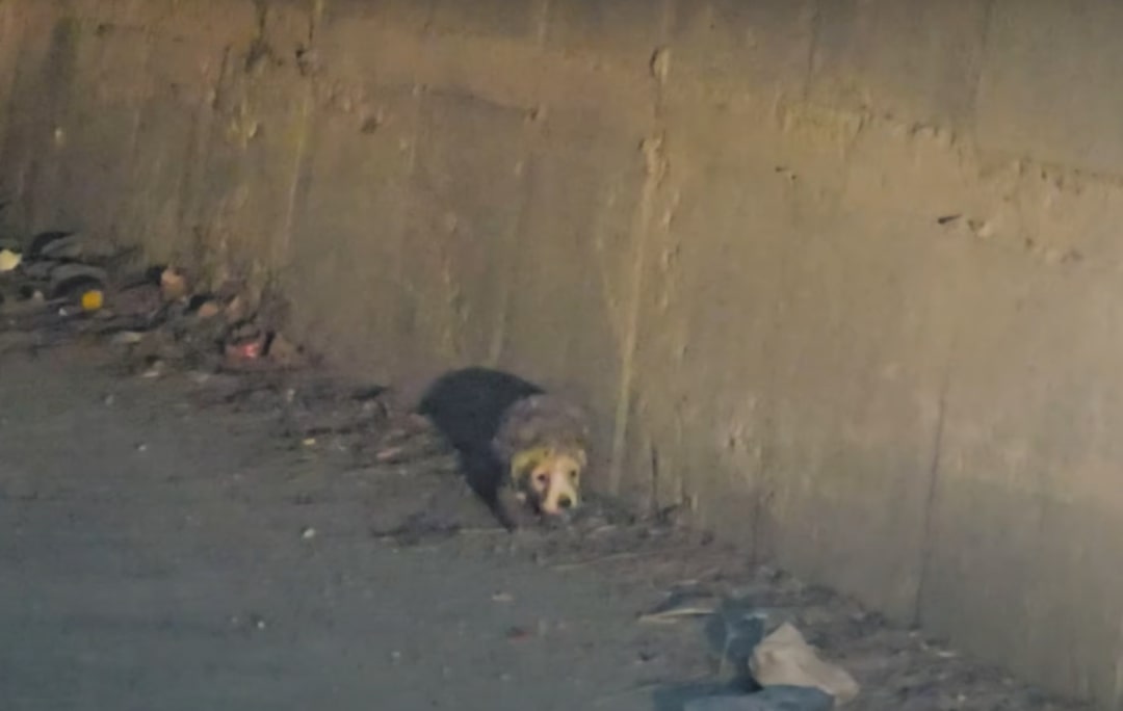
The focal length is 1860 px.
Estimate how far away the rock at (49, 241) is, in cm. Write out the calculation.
Endpoints: (29, 256), (74, 232)
True span ≈ 20.0 cm
Apparent span = √((74 − 29)² + (256 − 232)²) = 51 px
Distance = focal length × true span ÷ apparent span = 1860 × 20.0 ÷ 51 = 729.4 cm
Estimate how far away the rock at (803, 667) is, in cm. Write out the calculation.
Endpoints: (765, 635), (843, 702)
True span ≈ 24.1 cm
Apparent span = √((843 − 765)² + (702 − 635)²) = 103 px
Distance = focal length × true span ÷ apparent span = 1860 × 24.1 ÷ 103 = 435.2 cm
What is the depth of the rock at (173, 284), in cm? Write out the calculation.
Endpoints: (173, 266), (173, 300)
True span ≈ 12.4 cm
Apparent span = 300 − 266 = 34 px
Distance = focal length × true span ÷ apparent span = 1860 × 12.4 ÷ 34 = 678.4 cm
